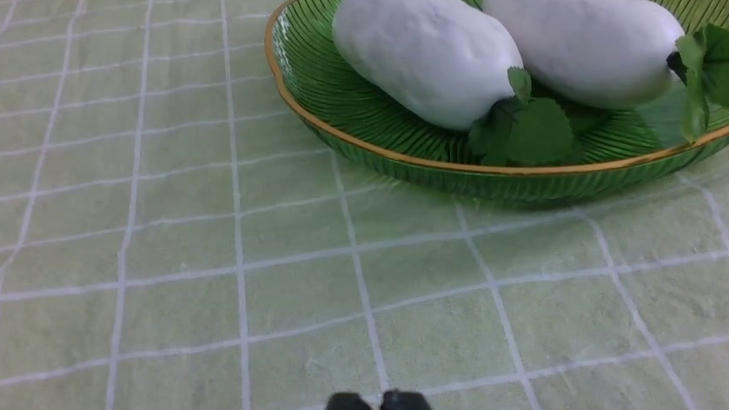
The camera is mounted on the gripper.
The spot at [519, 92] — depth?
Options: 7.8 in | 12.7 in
12.7 in
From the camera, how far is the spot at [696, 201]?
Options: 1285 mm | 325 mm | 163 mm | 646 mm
325 mm
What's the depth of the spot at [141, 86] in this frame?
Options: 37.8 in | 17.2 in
17.2 in
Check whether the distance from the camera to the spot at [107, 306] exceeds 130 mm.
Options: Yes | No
Yes
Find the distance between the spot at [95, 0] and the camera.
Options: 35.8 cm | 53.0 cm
53.0 cm
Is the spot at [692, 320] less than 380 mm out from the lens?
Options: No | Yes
Yes
